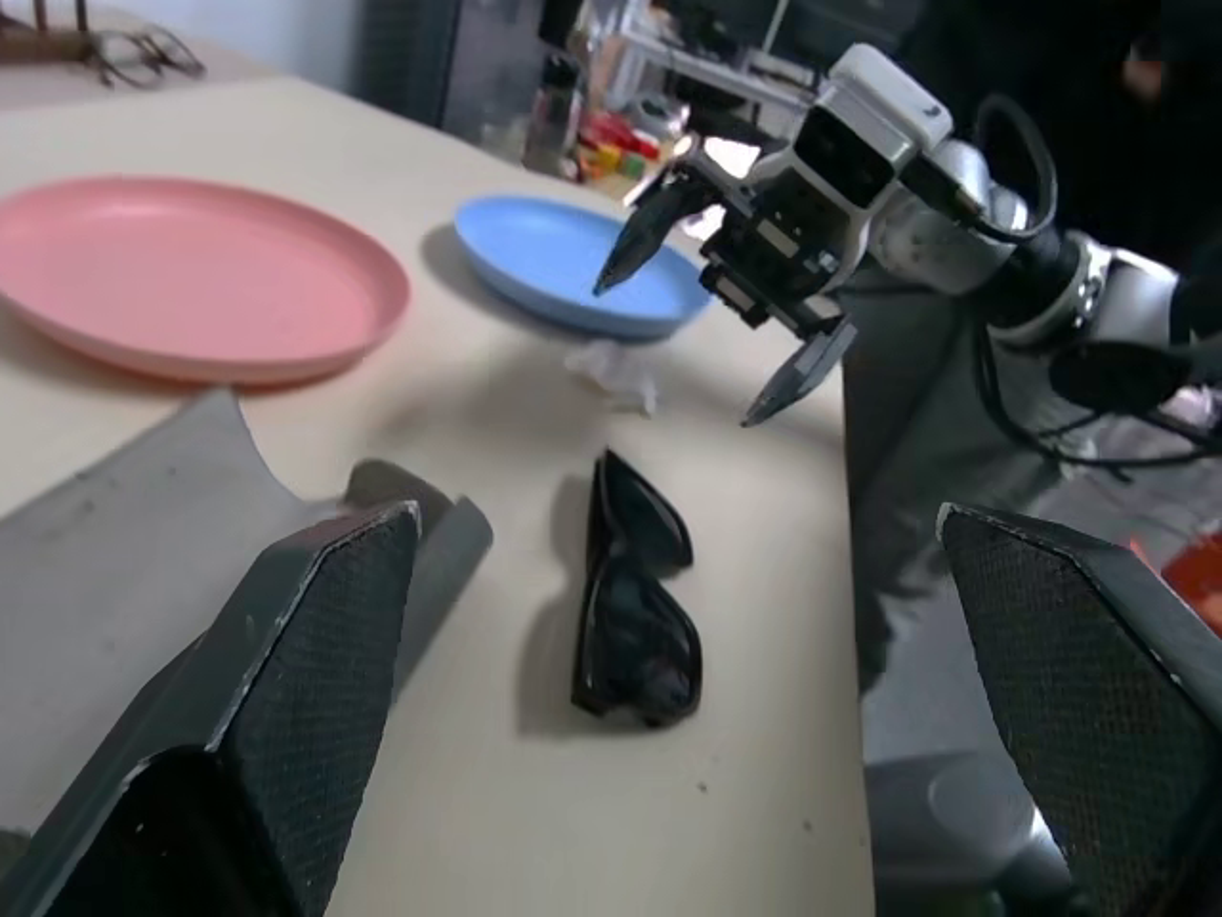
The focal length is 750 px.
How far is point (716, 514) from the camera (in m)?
0.374
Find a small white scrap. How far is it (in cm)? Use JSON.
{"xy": [615, 369], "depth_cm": 42.7}
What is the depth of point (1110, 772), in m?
0.067
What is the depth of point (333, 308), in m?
0.406
